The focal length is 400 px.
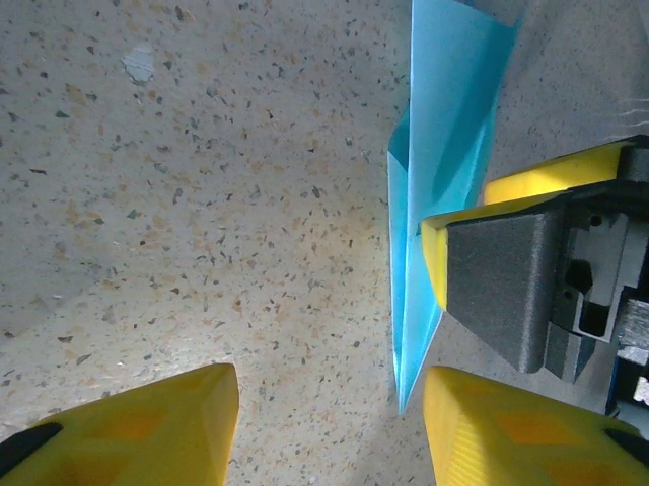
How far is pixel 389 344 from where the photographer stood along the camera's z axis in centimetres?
19.9

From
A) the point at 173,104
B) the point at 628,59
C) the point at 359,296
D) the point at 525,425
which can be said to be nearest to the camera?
the point at 525,425

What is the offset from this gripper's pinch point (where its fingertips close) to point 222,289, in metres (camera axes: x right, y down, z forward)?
(-0.036, -0.019, 0.040)

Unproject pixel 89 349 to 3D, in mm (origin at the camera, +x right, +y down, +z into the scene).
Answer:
(-65, 30, 108)

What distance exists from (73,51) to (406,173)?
0.438 ft

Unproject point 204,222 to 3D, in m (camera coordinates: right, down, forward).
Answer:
(-0.038, -0.006, 0.126)

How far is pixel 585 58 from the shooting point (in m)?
0.322

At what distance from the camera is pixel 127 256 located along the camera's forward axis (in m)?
0.112

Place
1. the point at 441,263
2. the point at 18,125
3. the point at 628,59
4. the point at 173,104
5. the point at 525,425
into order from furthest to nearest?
the point at 628,59
the point at 441,263
the point at 173,104
the point at 18,125
the point at 525,425

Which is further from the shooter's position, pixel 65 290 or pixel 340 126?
pixel 340 126

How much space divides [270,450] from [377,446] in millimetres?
72

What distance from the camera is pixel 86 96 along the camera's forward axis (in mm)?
100

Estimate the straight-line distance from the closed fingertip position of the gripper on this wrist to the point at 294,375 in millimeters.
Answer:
71

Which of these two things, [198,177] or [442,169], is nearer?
[198,177]

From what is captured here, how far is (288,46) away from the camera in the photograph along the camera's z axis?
5.39 inches

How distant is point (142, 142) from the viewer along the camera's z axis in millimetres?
110

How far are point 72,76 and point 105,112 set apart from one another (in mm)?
11

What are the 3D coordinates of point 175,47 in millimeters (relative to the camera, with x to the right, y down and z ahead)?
(-43, -56, 112)

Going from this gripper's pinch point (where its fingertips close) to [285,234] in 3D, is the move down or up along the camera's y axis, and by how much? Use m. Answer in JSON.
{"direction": "up", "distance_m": 0.037}

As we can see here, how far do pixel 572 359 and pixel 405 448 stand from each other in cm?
13.2

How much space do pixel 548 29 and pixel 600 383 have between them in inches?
18.31

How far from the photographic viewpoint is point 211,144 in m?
0.123

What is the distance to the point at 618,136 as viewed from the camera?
0.413 metres

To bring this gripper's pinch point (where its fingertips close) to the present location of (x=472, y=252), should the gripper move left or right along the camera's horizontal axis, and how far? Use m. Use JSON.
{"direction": "right", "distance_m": 0.048}

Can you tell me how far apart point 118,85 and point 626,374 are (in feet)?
2.464

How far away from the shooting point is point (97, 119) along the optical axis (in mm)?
102
